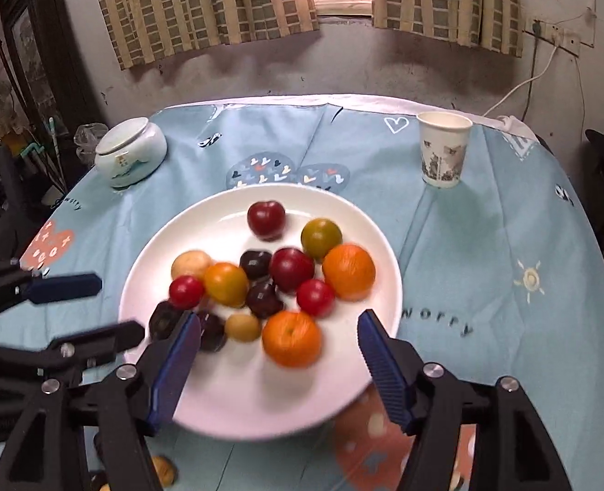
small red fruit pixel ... (315, 297)
